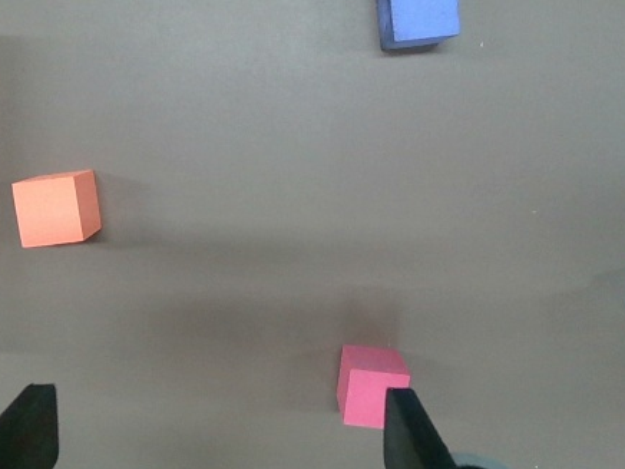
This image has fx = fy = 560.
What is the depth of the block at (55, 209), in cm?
53.3
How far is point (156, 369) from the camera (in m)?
0.60
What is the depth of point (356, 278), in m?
0.58
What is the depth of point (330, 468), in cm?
61.4
